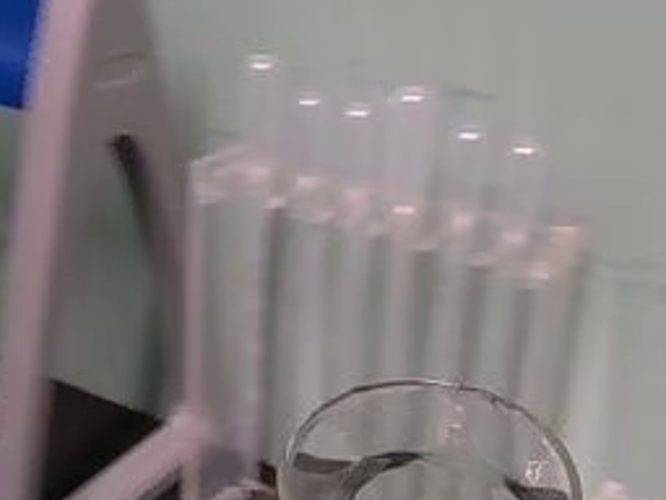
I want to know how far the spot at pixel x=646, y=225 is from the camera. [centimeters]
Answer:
Maybe 41 cm.
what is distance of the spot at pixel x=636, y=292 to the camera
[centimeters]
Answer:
42 cm.
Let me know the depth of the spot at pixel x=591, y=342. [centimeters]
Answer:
It's roughly 43 cm from the lens.
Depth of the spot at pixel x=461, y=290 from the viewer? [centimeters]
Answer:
Maybe 45 cm.
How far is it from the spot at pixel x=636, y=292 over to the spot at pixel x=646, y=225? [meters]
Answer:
approx 0.03 m
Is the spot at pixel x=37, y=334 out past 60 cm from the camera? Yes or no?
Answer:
no
